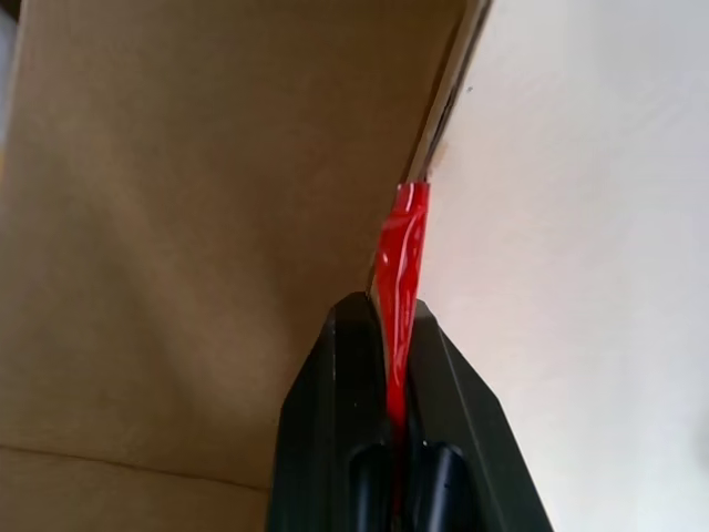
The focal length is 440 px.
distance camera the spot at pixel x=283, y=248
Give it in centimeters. about 13.9 cm
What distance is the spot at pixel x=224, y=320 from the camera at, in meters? about 0.142 m
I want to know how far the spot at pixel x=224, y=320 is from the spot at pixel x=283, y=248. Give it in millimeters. about 31 mm
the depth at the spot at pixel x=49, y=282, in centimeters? about 13.8 cm
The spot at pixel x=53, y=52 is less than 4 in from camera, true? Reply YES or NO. NO
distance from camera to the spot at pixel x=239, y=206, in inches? about 5.4 in
